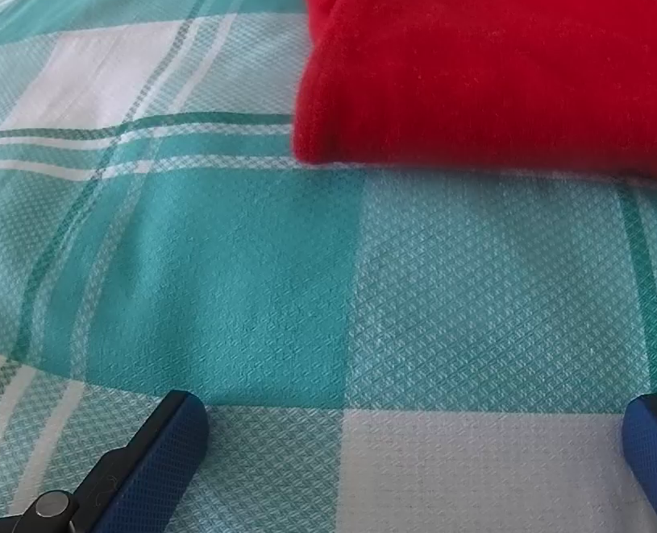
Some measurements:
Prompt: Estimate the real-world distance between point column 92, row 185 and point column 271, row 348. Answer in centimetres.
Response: Approximately 9.1 cm.

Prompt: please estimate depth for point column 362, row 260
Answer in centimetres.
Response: Its depth is about 12.2 cm.

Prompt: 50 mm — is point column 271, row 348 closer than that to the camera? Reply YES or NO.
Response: NO

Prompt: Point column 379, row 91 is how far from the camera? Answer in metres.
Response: Estimated at 0.124 m.

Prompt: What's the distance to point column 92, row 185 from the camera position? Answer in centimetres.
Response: The depth is 15.3 cm.

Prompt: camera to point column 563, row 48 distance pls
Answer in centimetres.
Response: I'd estimate 13.5 cm.

